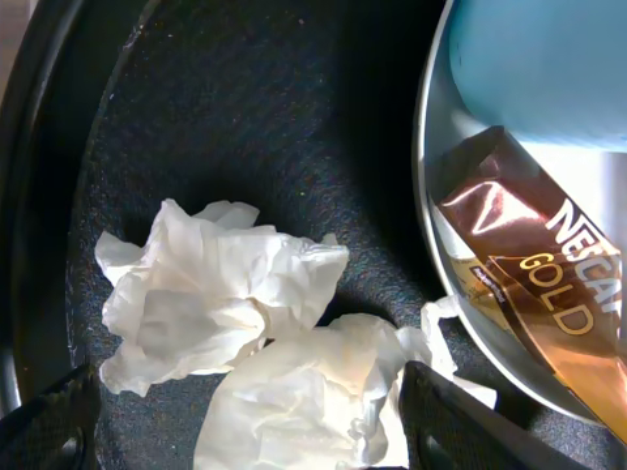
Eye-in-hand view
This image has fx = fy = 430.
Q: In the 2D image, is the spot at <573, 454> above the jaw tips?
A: no
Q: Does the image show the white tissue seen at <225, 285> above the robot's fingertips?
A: yes
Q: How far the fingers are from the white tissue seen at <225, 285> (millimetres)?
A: 23
